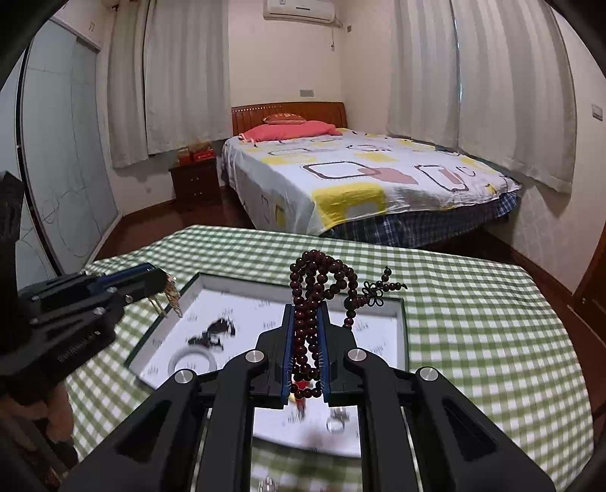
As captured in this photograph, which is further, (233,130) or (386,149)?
(233,130)

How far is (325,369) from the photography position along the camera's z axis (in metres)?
0.07

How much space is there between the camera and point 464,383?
20.3cm

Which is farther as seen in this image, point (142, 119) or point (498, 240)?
point (142, 119)

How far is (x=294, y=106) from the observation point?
2254 millimetres

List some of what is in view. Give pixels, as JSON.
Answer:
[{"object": "clear ring", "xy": [336, 424]}, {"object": "white bangle", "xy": [192, 360]}, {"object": "dark bracelet", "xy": [216, 331]}, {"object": "chains", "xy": [172, 297]}]

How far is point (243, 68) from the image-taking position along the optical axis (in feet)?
6.09

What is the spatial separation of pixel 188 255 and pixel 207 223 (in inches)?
55.87

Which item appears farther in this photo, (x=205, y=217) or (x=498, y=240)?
(x=205, y=217)

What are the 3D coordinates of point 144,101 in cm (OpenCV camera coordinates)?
(-158.9, -149.5, 150.2)

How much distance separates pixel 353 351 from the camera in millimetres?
74

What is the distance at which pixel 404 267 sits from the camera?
0.44 metres

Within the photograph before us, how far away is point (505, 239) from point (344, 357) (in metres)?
1.78

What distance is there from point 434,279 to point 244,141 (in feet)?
6.62

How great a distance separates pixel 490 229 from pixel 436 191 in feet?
3.42

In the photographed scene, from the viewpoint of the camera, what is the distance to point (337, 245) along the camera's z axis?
51.7cm

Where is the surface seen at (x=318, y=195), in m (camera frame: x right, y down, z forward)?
(0.030, -0.141, 0.557)

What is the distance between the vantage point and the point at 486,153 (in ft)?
3.57
